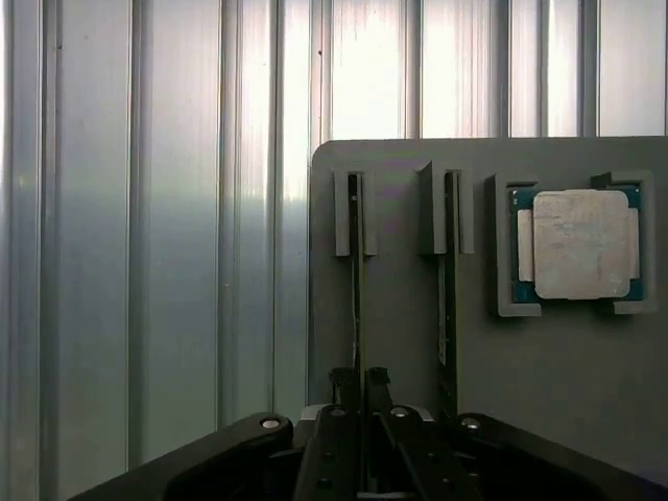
The depth of the square silver processor chip is 16.0 cm.
The span of the square silver processor chip from edge to edge is 4.2 cm.
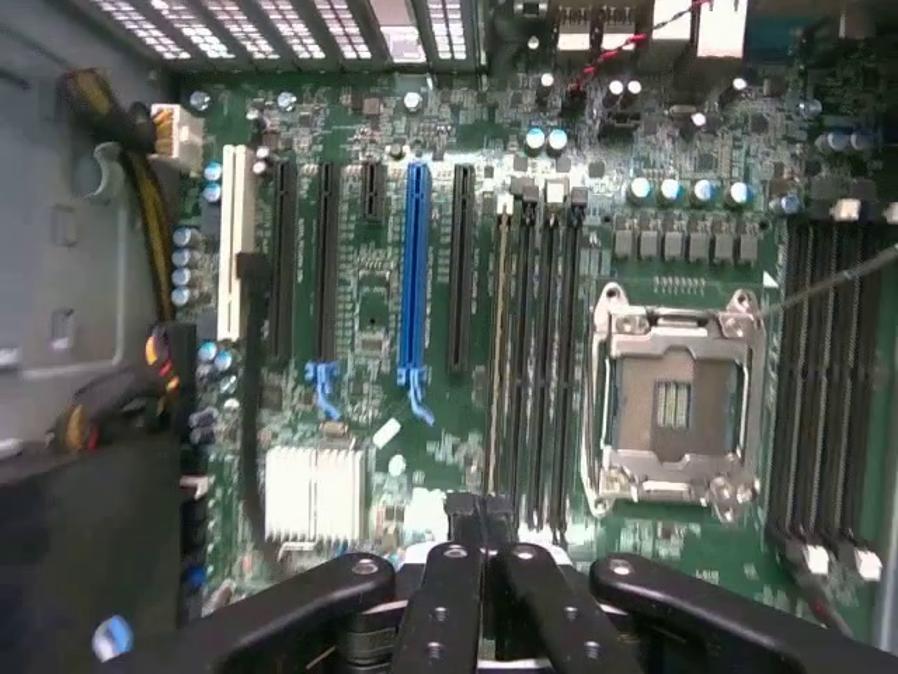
The depth of the board is 25.4 cm.
The span of the finned silver heatsink from edge to edge is 4.5 cm.
